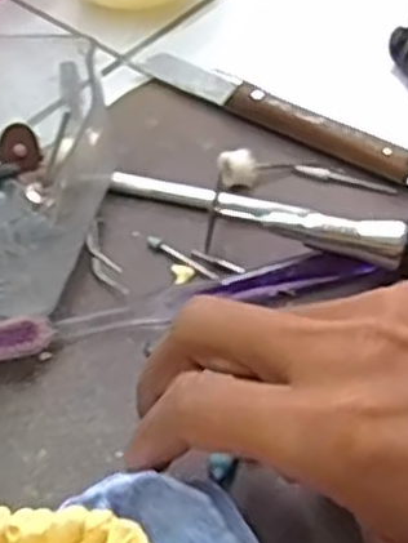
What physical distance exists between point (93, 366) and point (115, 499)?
0.247ft

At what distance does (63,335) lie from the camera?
0.34 metres

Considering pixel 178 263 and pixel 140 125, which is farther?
pixel 140 125

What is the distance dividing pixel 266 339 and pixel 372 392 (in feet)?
0.11

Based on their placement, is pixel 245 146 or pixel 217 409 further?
pixel 245 146

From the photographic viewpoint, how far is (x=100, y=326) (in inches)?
13.54

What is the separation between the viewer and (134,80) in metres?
0.43

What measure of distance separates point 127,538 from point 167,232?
6.83 inches

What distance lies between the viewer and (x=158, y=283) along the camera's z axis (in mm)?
356

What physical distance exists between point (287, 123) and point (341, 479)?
206mm

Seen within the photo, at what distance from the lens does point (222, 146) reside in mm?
400

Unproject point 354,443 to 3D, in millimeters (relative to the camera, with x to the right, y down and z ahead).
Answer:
(36, 41, 231)

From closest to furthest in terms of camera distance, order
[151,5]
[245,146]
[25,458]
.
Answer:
[25,458] < [245,146] < [151,5]

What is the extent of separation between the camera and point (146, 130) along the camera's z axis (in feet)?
1.35

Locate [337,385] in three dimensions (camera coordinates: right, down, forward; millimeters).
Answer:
(34, 28, 240)

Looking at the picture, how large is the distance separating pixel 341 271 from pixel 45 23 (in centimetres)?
22.1

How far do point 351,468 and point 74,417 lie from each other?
0.397ft

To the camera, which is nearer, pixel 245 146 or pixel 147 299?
pixel 147 299

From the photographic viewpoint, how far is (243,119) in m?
0.41

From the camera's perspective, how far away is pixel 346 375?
24.2cm

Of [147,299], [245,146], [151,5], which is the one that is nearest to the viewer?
[147,299]

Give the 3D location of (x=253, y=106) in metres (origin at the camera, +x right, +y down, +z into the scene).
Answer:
(0.022, -0.074, 0.408)

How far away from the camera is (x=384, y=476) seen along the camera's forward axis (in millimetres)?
231
